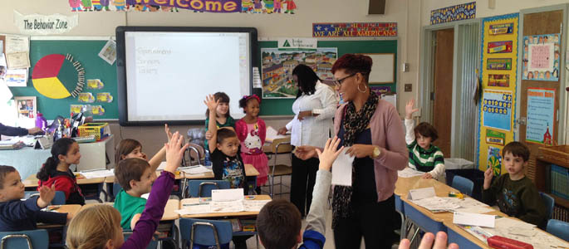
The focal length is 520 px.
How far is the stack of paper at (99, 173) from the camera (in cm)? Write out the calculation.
Edge pixels: (80, 174), (114, 172)
Actual span: about 29.0 cm
Apparent span = sqrt((114 - 80)^2 + (174 - 172)^2) = 34 px
Distance from the camera = focal length * actual span / apparent span = 520 * 29.0 / 34 = 443.5 cm
